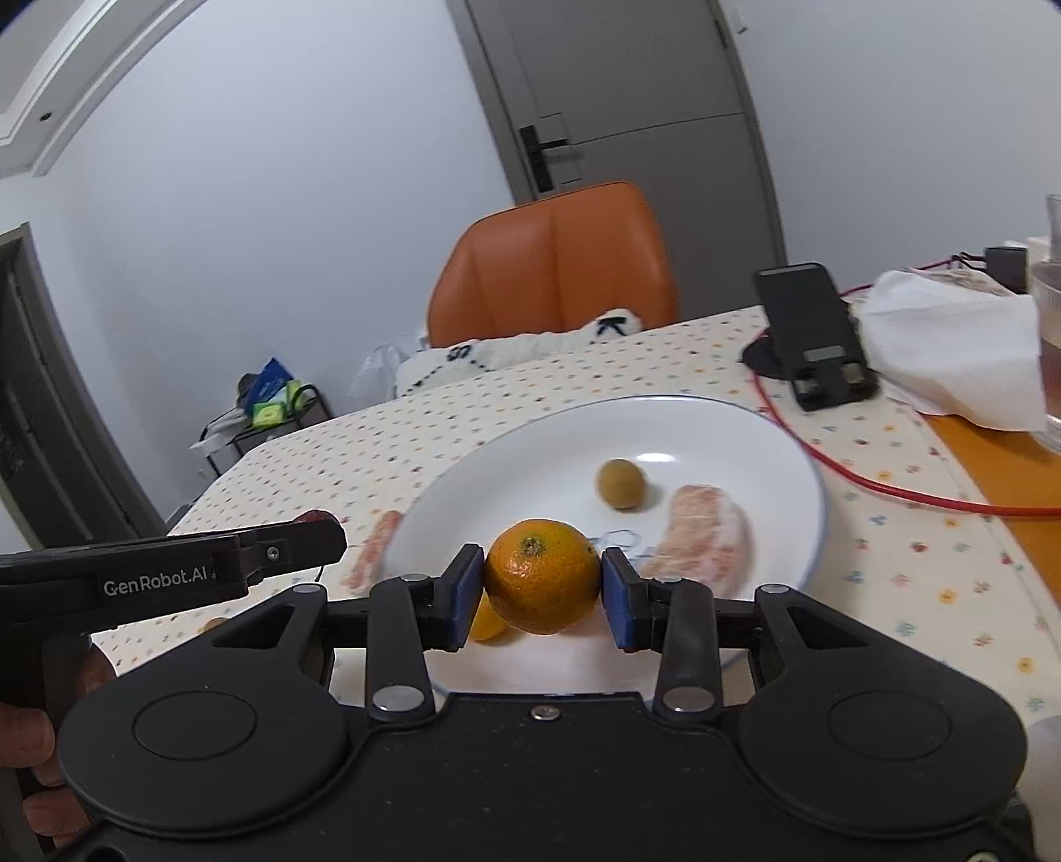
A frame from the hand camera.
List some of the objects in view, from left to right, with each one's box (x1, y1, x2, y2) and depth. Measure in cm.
- white plastic bag: [349, 334, 425, 411]; 160.4 cm
- white plate: [383, 396, 827, 697]; 29.3 cm
- orange leather chair: [428, 182, 678, 347]; 79.8 cm
- gray door: [467, 0, 782, 319]; 130.2 cm
- peeled citrus segment: [469, 592, 509, 643]; 19.8 cm
- small brown round fruit: [596, 459, 647, 511]; 25.0 cm

